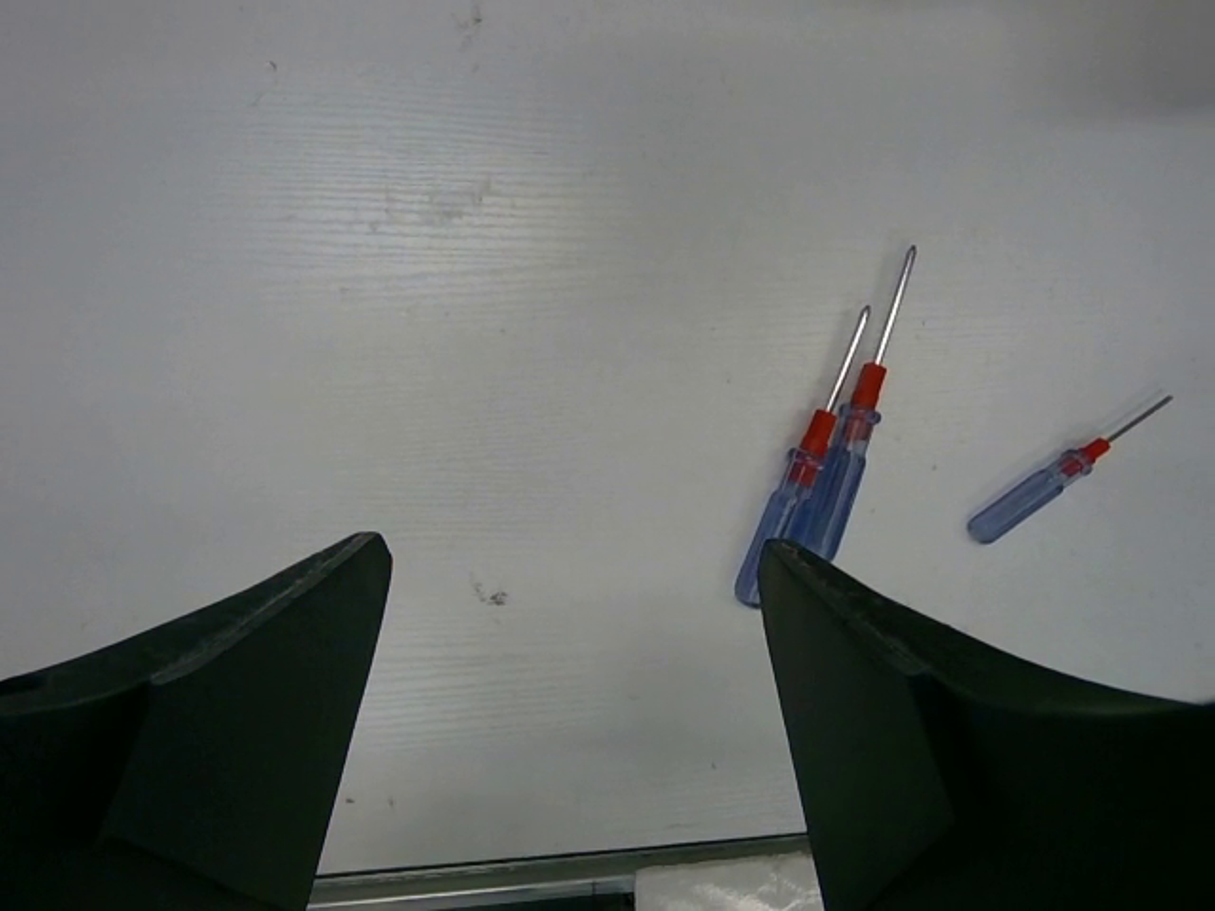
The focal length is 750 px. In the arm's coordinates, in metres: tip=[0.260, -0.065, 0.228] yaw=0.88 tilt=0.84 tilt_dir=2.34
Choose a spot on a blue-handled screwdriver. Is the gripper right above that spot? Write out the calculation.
Blue-handled screwdriver: at (821, 517)
Going straight down, the gripper lands at: (534, 480)
Gap right in the picture ≈ 0.140 m
Gap up in the picture ≈ -0.018 m
Picture right, in the arm's axes = (cos(yaw), sin(yaw)) = (cos(0.88), sin(0.88)) = (0.637, 0.771)
Picture up, in the arm's axes = (-sin(yaw), cos(yaw)) = (-0.771, 0.637)
Move = gap right × picture right + gap up × picture up = 0.140 × (0.637, 0.771) + (-0.018) × (-0.771, 0.637) = (0.103, 0.096) m
Target = tip + move = (0.260, -0.065) + (0.103, 0.096) = (0.363, 0.031) m
Distance to move = √(0.103² + 0.096²) = 0.141 m
Lined up (within 0.02 m)? 0.141 ≥ 0.02, so no
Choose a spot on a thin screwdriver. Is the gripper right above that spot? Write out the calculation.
Thin screwdriver: at (1048, 483)
Going straight down, the gripper lands at: (534, 480)
Gap right in the picture ≈ 0.263 m
Gap up in the picture ≈ -0.002 m
Picture right, in the arm's axes = (cos(yaw), sin(yaw)) = (cos(0.88), sin(0.88)) = (0.637, 0.771)
Picture up, in the arm's axes = (-sin(yaw), cos(yaw)) = (-0.771, 0.637)
Move = gap right × picture right + gap up × picture up = 0.263 × (0.637, 0.771) + (-0.002) × (-0.771, 0.637) = (0.169, 0.201) m
Target = tip + move = (0.260, -0.065) + (0.169, 0.201) = (0.429, 0.136) m
Distance to move = √(0.169² + 0.201²) = 0.263 m
Lined up (within 0.02 m)? 0.263 ≥ 0.02, so no
